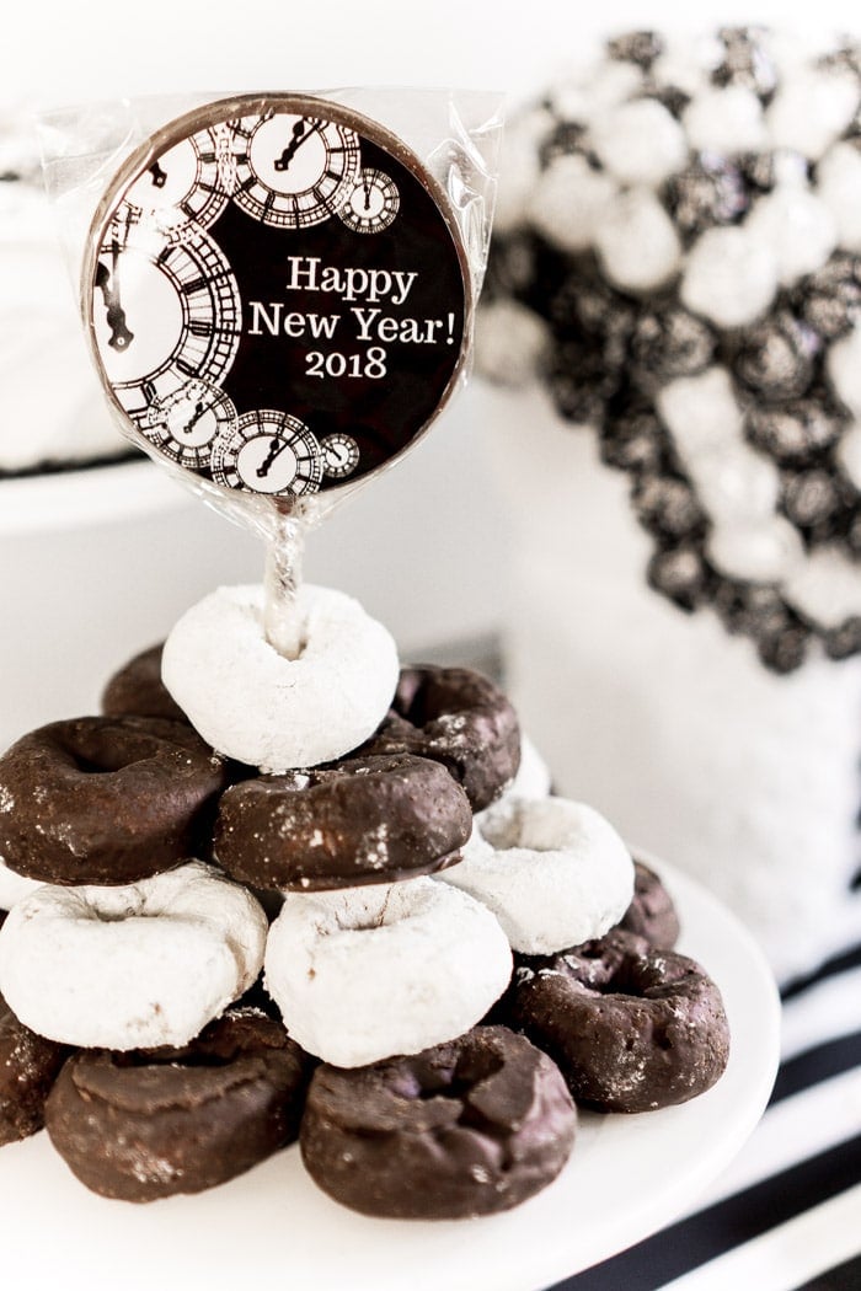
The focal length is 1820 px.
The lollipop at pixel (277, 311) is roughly 9 cm across.
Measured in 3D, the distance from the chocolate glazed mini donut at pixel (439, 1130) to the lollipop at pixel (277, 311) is 18 cm.
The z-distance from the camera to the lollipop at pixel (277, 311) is 40 cm.
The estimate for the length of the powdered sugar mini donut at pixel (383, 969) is 5 cm.
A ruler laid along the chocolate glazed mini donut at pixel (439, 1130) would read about 6 cm.
